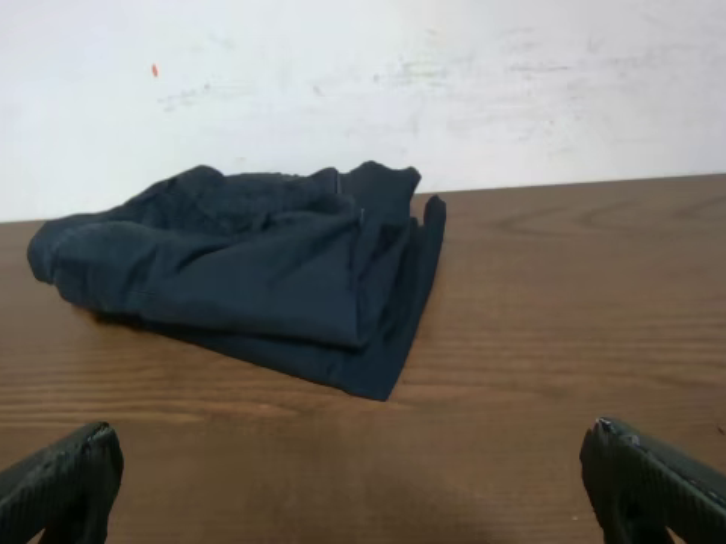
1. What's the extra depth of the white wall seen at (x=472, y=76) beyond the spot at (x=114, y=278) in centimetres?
Around 20.9cm
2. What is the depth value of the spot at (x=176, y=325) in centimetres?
Around 37.8cm
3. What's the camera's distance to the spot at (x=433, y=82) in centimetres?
Around 54.8cm
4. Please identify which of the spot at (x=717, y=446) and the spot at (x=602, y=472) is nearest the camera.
The spot at (x=602, y=472)
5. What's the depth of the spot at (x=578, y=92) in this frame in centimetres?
Around 56.2cm
